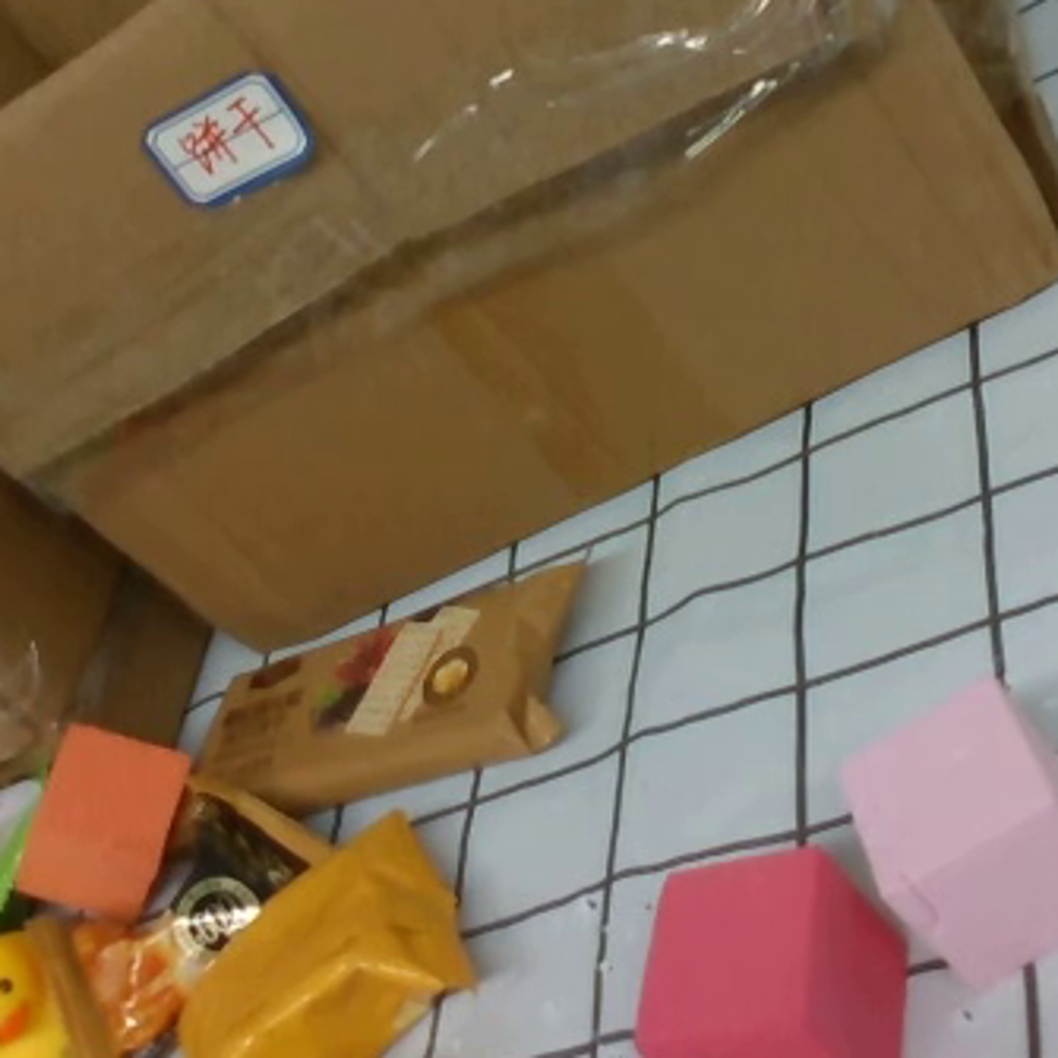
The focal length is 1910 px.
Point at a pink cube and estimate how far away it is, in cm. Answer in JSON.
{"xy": [980, 822], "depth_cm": 34.3}
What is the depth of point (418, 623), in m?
0.52
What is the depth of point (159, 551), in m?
0.56
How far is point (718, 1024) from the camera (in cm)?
34.6
